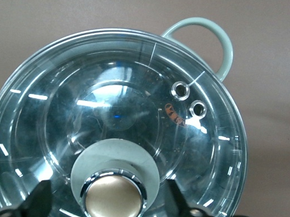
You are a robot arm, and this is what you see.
Q1. How far to the left or right of where the gripper is pointing is the tan knob at (112, 199)? [inches]
A1. right 0.2 in

